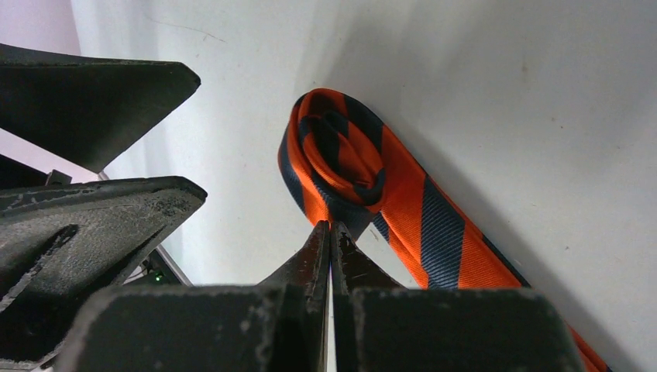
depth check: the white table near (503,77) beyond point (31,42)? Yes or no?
no
